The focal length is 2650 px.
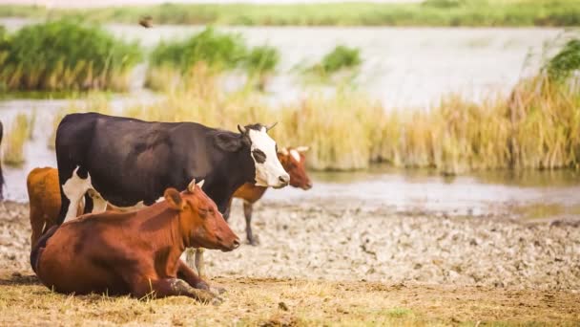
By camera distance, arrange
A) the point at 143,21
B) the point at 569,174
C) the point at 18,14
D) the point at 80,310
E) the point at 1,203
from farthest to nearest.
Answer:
1. the point at 18,14
2. the point at 569,174
3. the point at 1,203
4. the point at 143,21
5. the point at 80,310

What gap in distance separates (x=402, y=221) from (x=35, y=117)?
13844 mm

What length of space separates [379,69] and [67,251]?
47430mm

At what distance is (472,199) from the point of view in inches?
1268

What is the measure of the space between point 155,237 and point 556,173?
65.6 ft

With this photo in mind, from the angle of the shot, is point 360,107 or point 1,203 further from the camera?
point 360,107

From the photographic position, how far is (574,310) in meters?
16.6

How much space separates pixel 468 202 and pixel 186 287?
16.5 m

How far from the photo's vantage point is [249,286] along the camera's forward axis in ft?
58.3

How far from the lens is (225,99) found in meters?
39.2

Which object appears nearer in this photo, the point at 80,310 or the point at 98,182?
the point at 80,310

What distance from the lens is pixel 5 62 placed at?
179 ft

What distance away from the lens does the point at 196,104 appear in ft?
124

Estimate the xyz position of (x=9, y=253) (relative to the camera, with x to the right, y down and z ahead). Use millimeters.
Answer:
(-2335, 749, 22000)

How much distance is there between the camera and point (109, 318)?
14.7 metres

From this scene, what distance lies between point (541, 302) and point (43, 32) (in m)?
39.6

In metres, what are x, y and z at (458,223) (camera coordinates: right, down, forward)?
(1.76, 0.62, 27.59)

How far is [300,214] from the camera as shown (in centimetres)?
2886

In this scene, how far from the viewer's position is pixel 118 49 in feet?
191

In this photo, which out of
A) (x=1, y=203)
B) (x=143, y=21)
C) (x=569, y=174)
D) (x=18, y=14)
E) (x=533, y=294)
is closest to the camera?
(x=533, y=294)

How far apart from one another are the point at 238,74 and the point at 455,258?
3397 cm

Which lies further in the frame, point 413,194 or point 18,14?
point 18,14

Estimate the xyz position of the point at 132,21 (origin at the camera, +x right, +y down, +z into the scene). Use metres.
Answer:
(-4.44, -3.98, 74.44)
